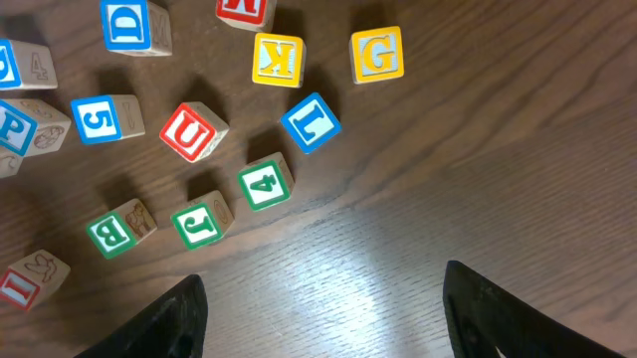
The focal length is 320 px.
1. Copying the photo's arrangement of the fish-picture cube at (266, 182) and the yellow cube at (374, 44) onto a shelf, which side would the yellow cube at (374, 44) occupy, left or right?
right
2. In the horizontal range covered by the fish-picture cube at (266, 182) and the yellow cube at (374, 44), is the yellow cube at (374, 44) at the left or right end?
right
